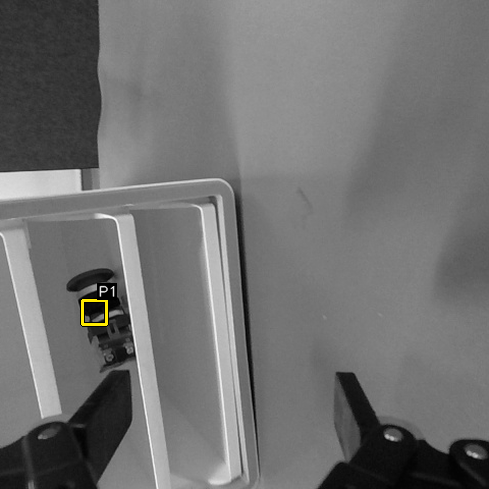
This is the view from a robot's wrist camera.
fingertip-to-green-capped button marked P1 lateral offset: Left: 120 mm
